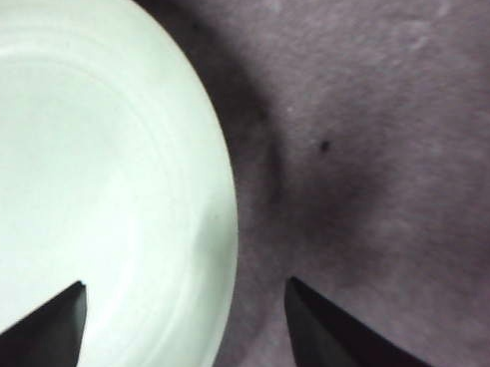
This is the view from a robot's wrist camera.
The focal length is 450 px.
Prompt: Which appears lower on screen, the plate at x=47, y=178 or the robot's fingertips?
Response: the robot's fingertips

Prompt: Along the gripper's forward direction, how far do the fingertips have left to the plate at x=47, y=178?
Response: about 2.7 in

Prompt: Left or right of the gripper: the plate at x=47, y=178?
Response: left

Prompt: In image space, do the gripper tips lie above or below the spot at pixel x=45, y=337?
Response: above

